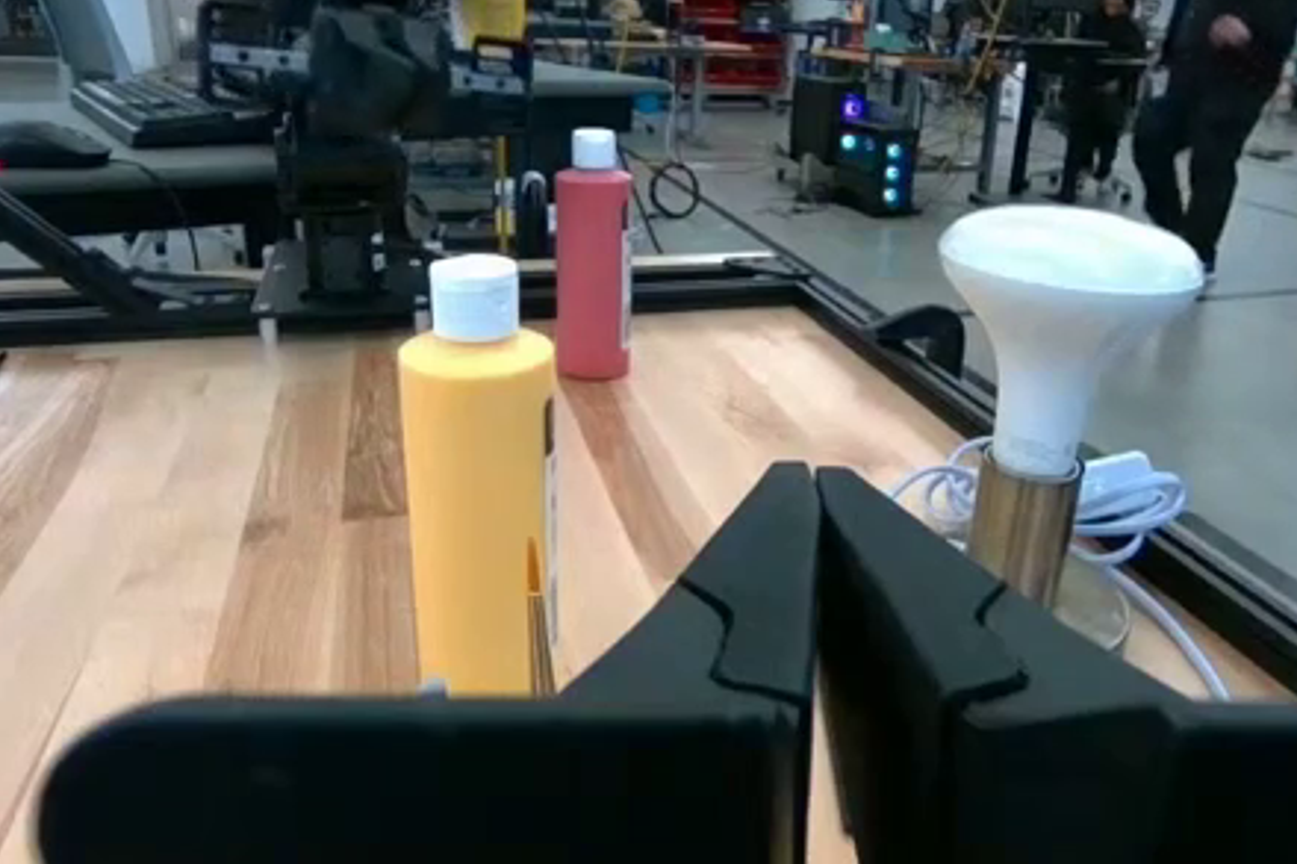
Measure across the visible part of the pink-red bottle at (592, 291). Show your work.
Physical span ≈ 16.4 cm
Edge pixels: (592, 131), (592, 378)
Span in pixels = 378 - 131 = 247 px
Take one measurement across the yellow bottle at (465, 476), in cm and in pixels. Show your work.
Physical span ≈ 4.9 cm
Edge pixels: (407, 478), (551, 474)
Span in pixels = sqrt((551 - 407)^2 + (478 - 474)^2) = 144 px
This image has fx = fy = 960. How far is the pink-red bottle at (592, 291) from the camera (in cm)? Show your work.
Depth = focal length * physical span / span in pixels = 960 * 16.4 / 247 = 63.7 cm
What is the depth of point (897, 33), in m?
5.324
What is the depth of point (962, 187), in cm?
565.1
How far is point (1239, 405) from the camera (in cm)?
304.7
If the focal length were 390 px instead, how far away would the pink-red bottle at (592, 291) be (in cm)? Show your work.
Depth = focal length * physical span / span in pixels = 390 * 16.4 / 247 = 25.9 cm
